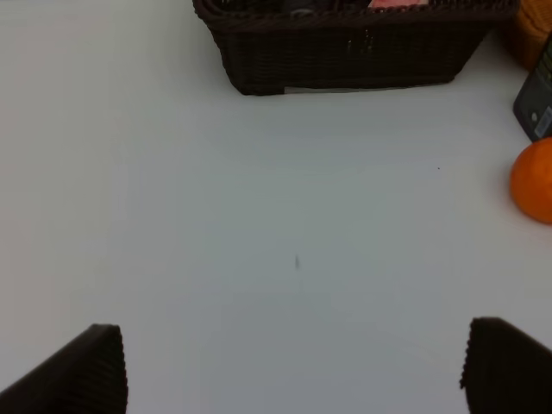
if the hand moves 30 centimetres straight ahead, does it still fall short of the dark basket near (346, 59)
Answer yes or no. -> Yes.
Before approaching the dark basket near (346, 59), how far must I move horizontally and vertically to be lined up (centimeters)? -> 6.2 right, then 1.1 up
